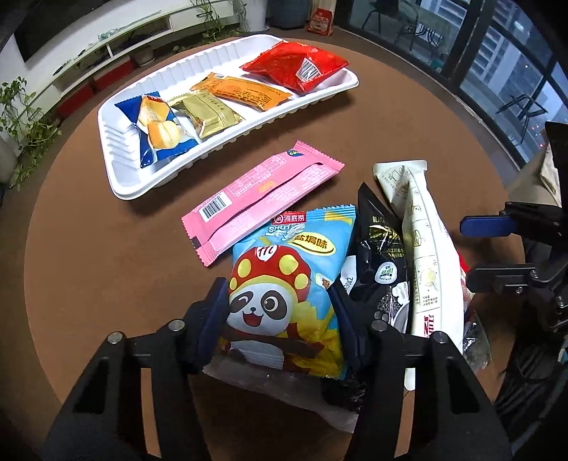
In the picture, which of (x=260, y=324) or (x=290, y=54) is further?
(x=290, y=54)

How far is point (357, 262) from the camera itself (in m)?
0.13

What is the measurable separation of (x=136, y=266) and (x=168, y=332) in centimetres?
10.7

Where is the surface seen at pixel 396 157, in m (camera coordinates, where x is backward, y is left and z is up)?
(-0.201, -0.125, 0.076)

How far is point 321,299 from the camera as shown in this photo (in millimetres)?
101

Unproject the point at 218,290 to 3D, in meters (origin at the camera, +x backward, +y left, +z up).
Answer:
(-0.101, 0.029, -0.029)

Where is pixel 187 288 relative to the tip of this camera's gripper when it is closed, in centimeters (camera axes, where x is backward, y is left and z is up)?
(-1.3, 6.5, -0.8)

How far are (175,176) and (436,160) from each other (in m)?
0.28

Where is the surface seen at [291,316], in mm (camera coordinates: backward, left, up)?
(-99, -6, -41)

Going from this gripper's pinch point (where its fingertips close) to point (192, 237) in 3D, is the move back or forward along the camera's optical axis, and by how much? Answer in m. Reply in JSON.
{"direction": "forward", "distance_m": 0.028}

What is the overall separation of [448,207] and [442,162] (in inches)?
2.73

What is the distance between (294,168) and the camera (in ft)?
0.55

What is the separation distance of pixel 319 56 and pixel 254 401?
0.33 meters

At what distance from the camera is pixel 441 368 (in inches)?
1.77

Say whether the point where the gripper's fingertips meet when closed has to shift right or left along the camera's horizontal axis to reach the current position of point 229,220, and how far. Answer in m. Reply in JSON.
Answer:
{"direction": "left", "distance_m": 0.036}

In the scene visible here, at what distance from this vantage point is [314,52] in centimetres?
19.2

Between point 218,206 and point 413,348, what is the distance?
0.15 m

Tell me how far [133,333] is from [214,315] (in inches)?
3.99

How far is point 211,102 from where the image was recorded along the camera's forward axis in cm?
19.4

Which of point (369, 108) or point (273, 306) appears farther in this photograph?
point (369, 108)

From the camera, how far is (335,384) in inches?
3.78

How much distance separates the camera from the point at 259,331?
9.9cm

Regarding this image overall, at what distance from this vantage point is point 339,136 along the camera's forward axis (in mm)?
207

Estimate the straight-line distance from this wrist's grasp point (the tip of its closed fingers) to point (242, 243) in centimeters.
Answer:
4.0

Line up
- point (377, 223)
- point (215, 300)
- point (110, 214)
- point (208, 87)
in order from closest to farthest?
point (215, 300)
point (377, 223)
point (110, 214)
point (208, 87)

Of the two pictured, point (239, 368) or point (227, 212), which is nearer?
point (239, 368)

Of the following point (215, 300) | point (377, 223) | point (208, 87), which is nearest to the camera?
point (215, 300)
